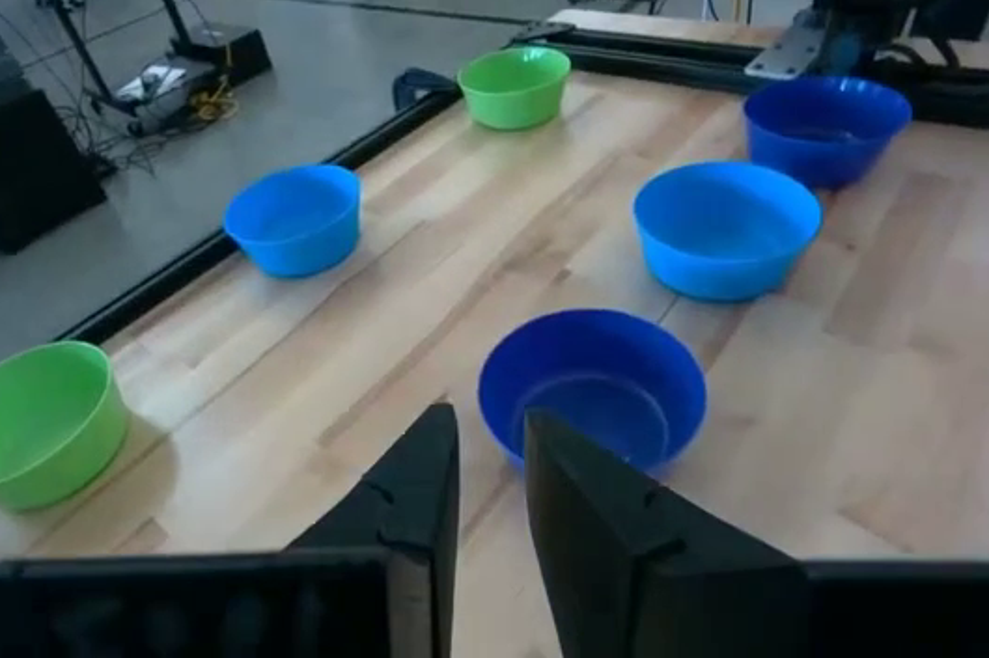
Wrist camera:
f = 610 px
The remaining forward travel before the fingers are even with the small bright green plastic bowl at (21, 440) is 26.8 cm.
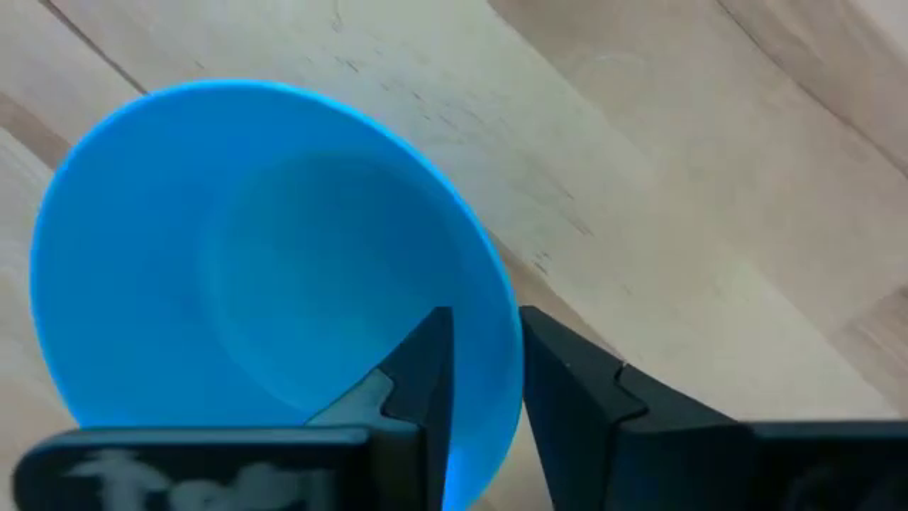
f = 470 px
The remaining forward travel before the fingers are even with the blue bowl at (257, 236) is 4.1 cm.
